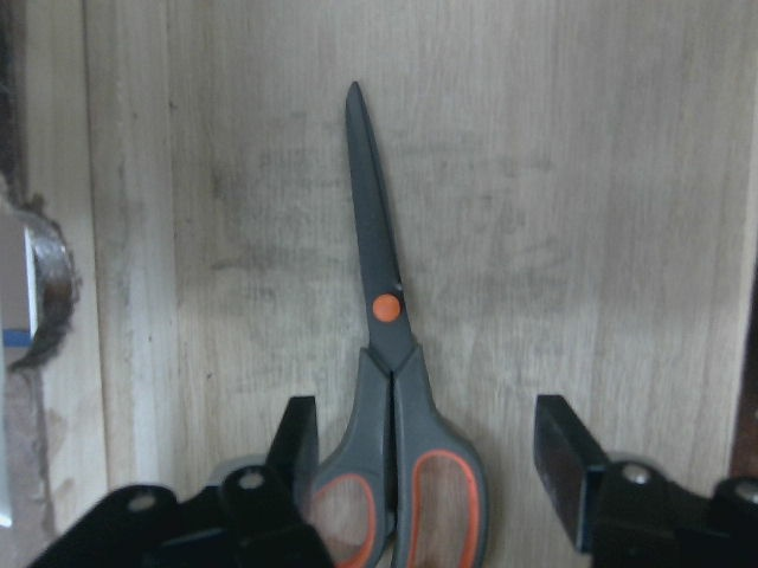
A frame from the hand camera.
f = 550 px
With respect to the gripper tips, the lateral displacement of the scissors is 1.0 cm to the left.
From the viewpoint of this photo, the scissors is 19.9 cm away.
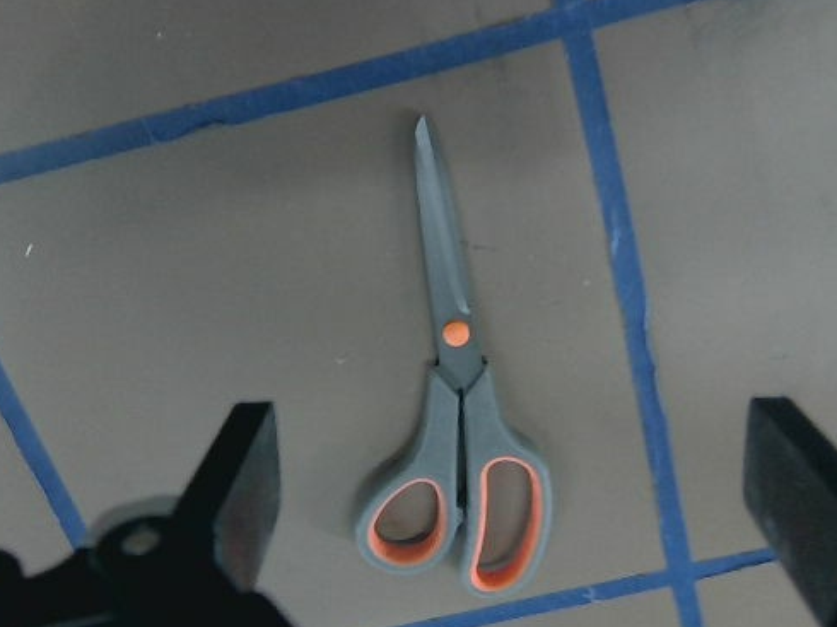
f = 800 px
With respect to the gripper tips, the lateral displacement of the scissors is 1.0 cm to the left.
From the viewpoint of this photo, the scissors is 30.5 cm away.
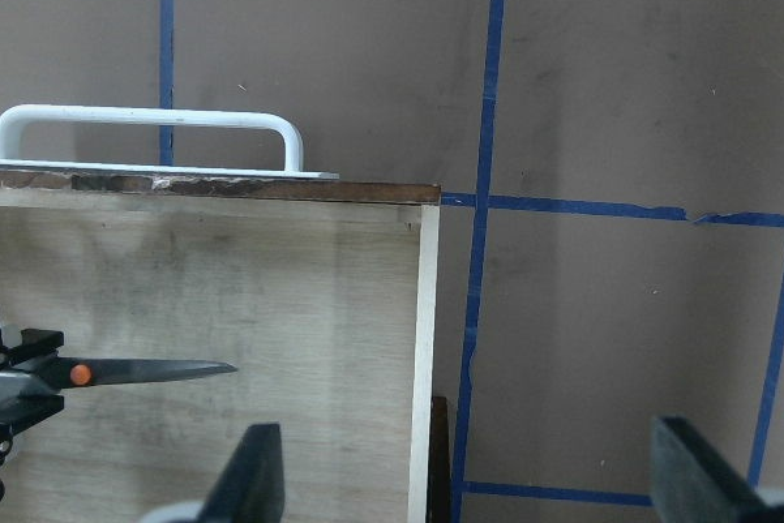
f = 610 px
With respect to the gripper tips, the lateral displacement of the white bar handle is 22.5 cm to the left.
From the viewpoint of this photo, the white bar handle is 31.8 cm away.
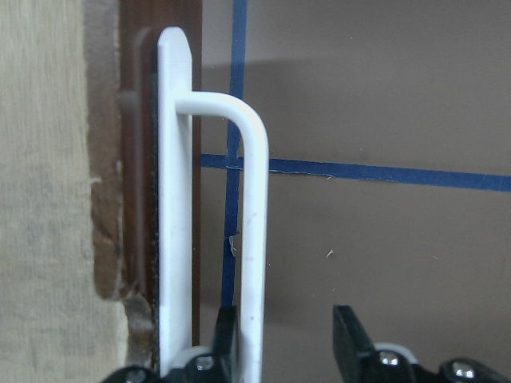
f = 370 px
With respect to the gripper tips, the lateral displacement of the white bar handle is 3.6 cm to the left.
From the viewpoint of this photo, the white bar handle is 11.4 cm away.
